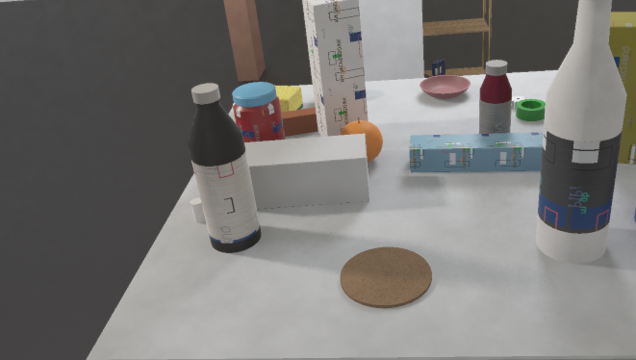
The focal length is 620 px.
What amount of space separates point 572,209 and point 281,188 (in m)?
0.368

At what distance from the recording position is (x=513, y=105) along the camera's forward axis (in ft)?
3.394

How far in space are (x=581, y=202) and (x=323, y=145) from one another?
34.5cm

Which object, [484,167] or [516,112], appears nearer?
[484,167]

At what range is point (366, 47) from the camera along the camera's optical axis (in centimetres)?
218.0

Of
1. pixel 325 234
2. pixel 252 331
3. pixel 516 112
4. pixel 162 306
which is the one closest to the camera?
pixel 252 331

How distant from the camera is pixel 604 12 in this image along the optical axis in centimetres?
55.9

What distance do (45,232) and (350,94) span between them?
154.9 cm

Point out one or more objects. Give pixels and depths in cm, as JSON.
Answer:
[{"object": "box", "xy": [309, 170], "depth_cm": 81.2}, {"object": "bowl", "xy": [445, 86], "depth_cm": 114.3}, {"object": "bottle", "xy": [582, 135], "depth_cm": 59.7}]

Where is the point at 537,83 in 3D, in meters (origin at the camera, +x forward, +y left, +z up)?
(1.120, -0.404, 0.178)

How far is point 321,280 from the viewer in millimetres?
699

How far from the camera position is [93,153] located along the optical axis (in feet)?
8.620

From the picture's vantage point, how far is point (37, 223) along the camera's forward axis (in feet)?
7.131

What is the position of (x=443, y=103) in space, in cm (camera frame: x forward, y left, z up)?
(108.7, -22.2, 13.6)

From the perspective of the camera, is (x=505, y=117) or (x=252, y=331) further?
(x=505, y=117)

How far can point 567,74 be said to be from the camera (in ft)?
1.945

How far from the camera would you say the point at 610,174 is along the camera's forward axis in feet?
2.046

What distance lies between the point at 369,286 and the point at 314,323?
0.077 m
